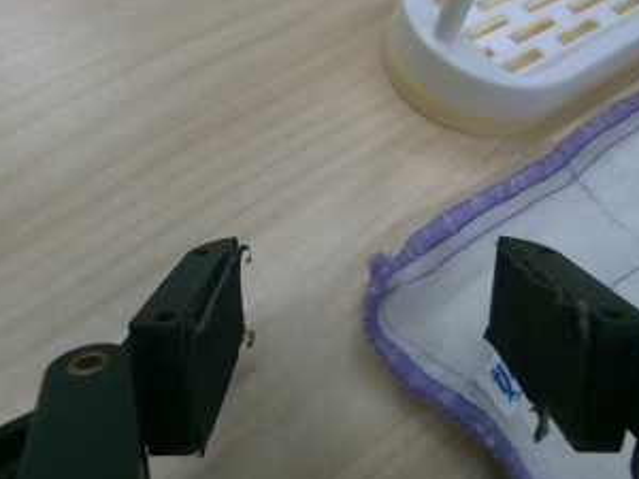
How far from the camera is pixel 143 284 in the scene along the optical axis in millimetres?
127

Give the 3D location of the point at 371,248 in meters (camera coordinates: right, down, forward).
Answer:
(0.015, 0.003, 0.136)

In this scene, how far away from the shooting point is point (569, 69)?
13.8 centimetres

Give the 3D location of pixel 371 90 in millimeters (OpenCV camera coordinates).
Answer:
(18, -52, 160)

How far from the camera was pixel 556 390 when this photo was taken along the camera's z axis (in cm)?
7.5

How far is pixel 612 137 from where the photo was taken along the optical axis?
159mm

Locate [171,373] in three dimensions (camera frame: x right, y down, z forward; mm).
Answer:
(-21, 19, 67)

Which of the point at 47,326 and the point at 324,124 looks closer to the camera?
the point at 47,326

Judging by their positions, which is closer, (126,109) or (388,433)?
(388,433)

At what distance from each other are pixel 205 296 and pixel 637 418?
68 mm

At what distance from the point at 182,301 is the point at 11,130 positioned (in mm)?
109

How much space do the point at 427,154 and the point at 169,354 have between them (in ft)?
0.36

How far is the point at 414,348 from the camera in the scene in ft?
0.41

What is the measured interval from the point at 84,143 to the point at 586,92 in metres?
0.17

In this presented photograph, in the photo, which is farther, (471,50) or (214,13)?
(214,13)

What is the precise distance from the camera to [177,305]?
7.2 cm

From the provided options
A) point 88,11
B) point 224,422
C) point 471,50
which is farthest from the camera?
point 88,11

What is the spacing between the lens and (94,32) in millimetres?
161

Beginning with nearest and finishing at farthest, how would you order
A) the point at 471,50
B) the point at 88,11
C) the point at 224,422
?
the point at 224,422 → the point at 471,50 → the point at 88,11

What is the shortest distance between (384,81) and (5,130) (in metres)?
0.12

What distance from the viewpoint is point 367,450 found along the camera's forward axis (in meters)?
0.11

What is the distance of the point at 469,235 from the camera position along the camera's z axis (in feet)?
0.46

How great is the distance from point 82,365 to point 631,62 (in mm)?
197
